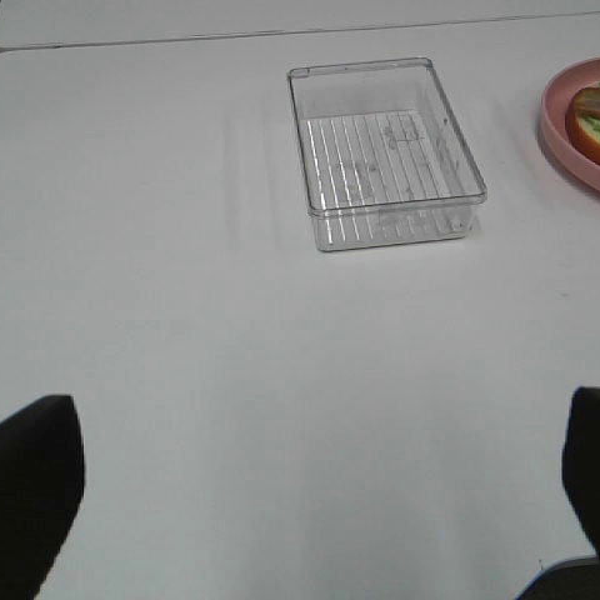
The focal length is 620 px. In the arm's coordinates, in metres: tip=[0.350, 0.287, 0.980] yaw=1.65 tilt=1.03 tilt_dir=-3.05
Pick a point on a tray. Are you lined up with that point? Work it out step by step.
Tray: at (465, 169)
Spot straight below the gripper: below the image
Gap right in the image ≈ 0.115 m
Gap up in the image ≈ 0.321 m
Image right, in the arm's axes = (cos(yaw), sin(yaw)) = (cos(1.65), sin(1.65)) = (-0.079, 0.997)
Image up, in the arm's axes = (-sin(yaw), cos(yaw)) = (-0.997, -0.079)
Move = gap right × image right + gap up × image up = 0.115 × (-0.079, 0.997) + 0.321 × (-0.997, -0.079) = (-0.329, 0.089) m
Goal = tip + move = (0.350, 0.287) + (-0.329, 0.089) = (0.021, 0.376) m
Length of the move = √((-0.329)² + 0.089²) = 0.341 m
Lined up (within 0.02 m)? 0.341 ≥ 0.02, so no
